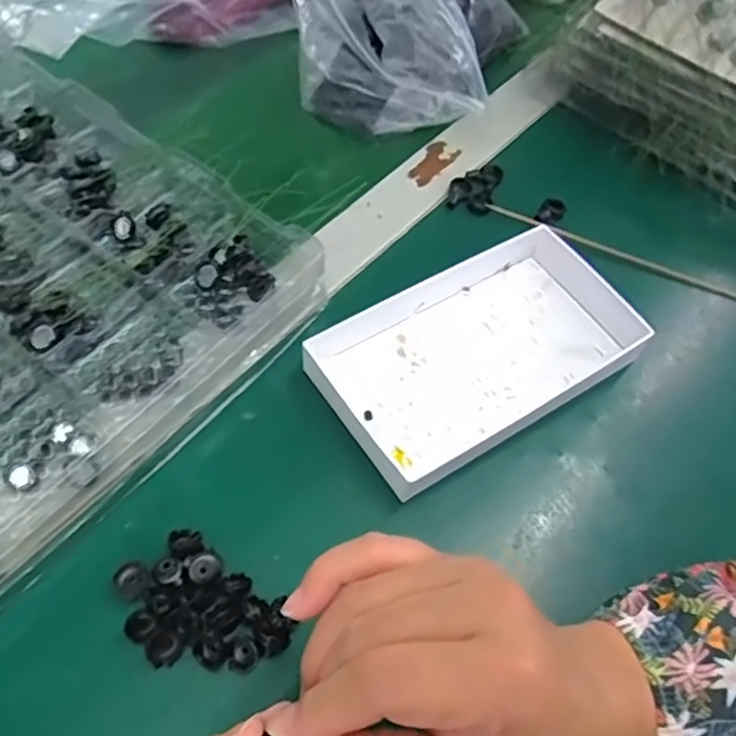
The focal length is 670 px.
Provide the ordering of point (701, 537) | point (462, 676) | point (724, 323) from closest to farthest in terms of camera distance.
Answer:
point (462, 676) → point (701, 537) → point (724, 323)

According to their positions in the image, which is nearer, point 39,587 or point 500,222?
point 39,587

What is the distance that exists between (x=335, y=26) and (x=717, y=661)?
43.8cm

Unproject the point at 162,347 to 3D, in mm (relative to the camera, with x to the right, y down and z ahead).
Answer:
(-112, -10, 368)

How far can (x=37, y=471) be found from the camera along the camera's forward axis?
0.32 meters

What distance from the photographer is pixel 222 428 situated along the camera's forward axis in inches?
14.31

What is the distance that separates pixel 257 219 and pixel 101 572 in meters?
0.21

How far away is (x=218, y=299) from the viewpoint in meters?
0.39

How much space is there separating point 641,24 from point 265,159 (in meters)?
0.36

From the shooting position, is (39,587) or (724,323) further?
(724,323)

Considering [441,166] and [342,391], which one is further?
[441,166]

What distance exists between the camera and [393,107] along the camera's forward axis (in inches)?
19.86

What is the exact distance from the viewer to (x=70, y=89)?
466 millimetres

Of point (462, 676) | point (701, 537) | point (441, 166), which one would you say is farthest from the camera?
point (441, 166)

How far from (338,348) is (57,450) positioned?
15.7cm

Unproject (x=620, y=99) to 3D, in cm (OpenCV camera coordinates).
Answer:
(17.7, -18.5, 49.4)

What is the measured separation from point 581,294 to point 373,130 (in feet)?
0.64

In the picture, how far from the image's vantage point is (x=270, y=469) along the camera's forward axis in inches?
14.05

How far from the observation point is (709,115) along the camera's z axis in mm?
465

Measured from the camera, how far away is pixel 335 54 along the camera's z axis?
1.606ft

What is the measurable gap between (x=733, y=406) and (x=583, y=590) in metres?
0.17

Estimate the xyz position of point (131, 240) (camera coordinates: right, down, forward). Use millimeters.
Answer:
(-138, -72, 403)

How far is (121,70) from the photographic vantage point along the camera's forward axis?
56.2 centimetres
